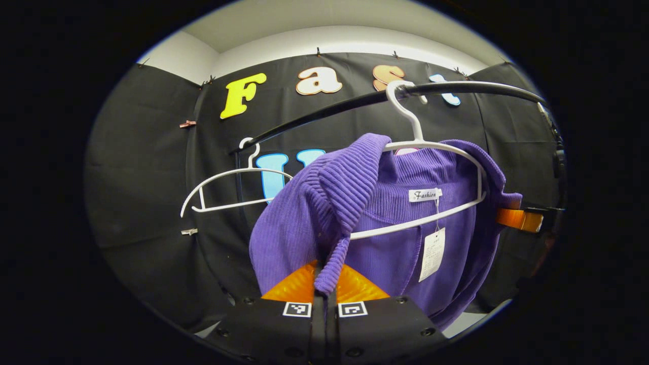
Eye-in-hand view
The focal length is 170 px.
What depth would a depth sensor at the camera report for the point at (x=418, y=231)?
[a] 167 mm
[b] 81 mm
[a] 167 mm
Need depth of the point at (x=396, y=200) from the camera.
[a] 170 mm
[b] 293 mm
[a] 170 mm
how far away is the point at (x=396, y=200) from the point at (x=276, y=102)
[a] 1416 mm
[b] 790 mm
[b] 790 mm
What's the additional depth of the point at (x=294, y=112) compared with the point at (x=444, y=165)?
[a] 520 mm
[b] 242 mm
[a] 520 mm
How much distance separates the camera from the point at (x=276, y=102)?
[a] 1497 mm
[b] 691 mm
[b] 691 mm
Give an estimate of the distance between the point at (x=294, y=112) and the point at (x=236, y=125).
[a] 696 mm
[b] 324 mm
[b] 324 mm
